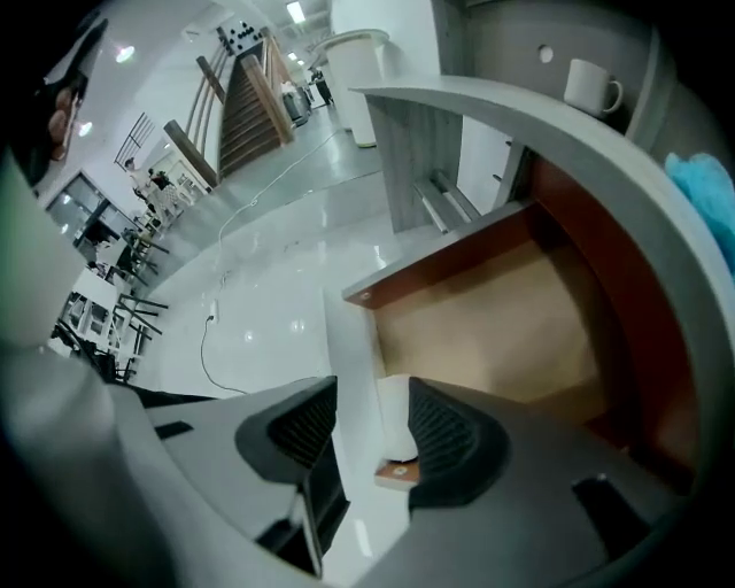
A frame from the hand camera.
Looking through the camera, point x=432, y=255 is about 135 mm away.
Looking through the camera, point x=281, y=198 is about 926 mm away.
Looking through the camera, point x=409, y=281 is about 167 mm away.
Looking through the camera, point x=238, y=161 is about 1804 mm away.
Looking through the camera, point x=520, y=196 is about 100 mm away.
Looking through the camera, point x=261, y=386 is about 760 mm away.
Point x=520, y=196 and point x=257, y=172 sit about 2187 mm from each other.
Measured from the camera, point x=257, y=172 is 1396 mm away.
